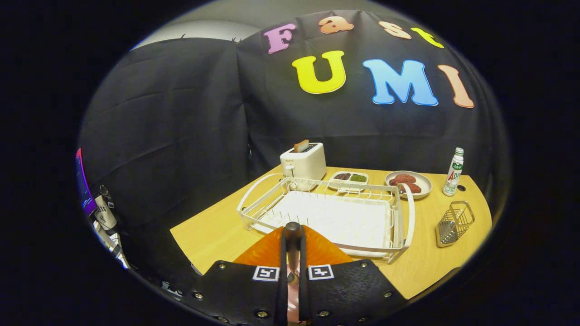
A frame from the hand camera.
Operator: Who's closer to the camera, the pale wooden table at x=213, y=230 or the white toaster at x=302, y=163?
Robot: pale wooden table
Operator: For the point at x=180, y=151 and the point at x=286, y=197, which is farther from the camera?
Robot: point at x=180, y=151
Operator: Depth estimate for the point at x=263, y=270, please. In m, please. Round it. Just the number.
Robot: 0.06
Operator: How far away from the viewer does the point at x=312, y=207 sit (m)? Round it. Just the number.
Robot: 0.46
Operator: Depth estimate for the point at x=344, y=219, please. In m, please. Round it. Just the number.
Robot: 0.38
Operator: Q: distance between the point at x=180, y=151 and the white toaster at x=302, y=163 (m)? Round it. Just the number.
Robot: 0.76
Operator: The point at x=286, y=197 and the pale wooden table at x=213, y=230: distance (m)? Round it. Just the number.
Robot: 0.30
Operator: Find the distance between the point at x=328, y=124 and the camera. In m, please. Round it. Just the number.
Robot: 0.76
